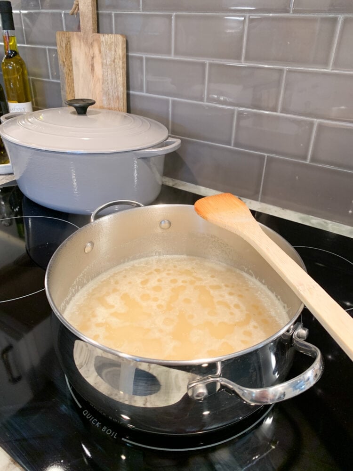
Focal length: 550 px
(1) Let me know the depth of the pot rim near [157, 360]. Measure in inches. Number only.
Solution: 19.8
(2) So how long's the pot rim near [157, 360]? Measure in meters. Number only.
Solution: 0.227
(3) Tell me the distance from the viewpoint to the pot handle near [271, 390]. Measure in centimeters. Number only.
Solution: 50.6
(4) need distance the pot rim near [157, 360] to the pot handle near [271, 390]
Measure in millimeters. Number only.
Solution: 109
